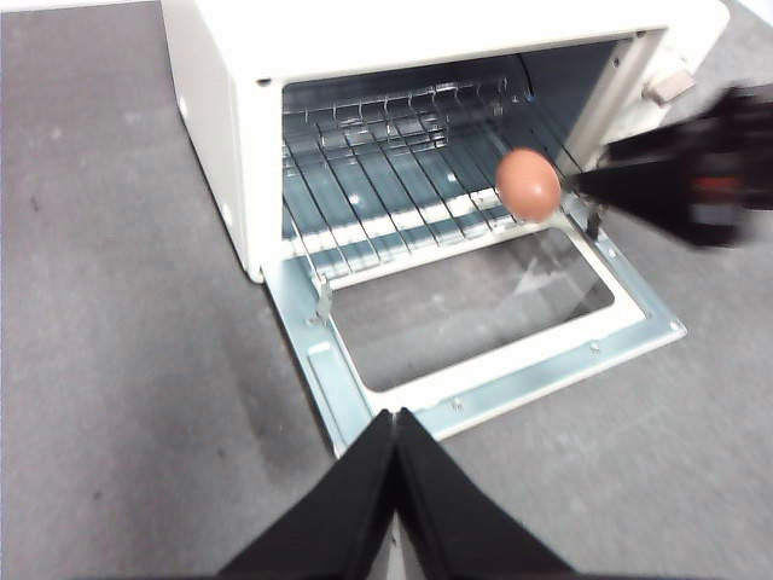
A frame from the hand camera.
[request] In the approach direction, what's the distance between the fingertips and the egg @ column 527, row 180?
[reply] 279 mm.
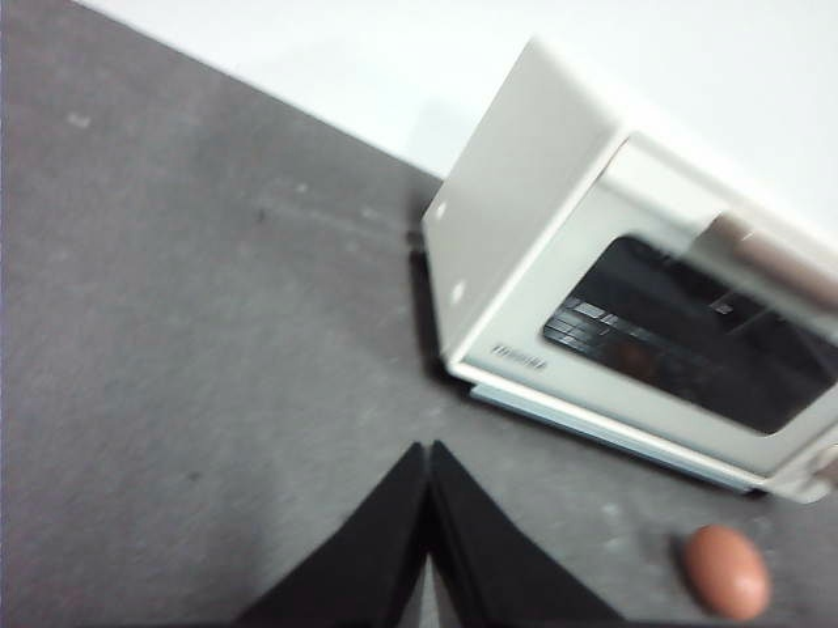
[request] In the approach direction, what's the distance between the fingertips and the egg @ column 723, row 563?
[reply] 195 mm.
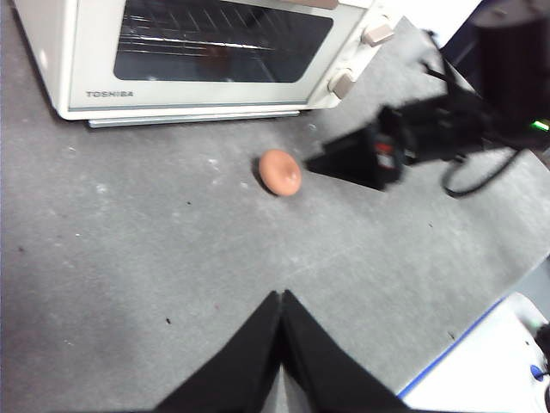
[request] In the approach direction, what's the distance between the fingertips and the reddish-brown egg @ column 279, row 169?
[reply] 322 mm.
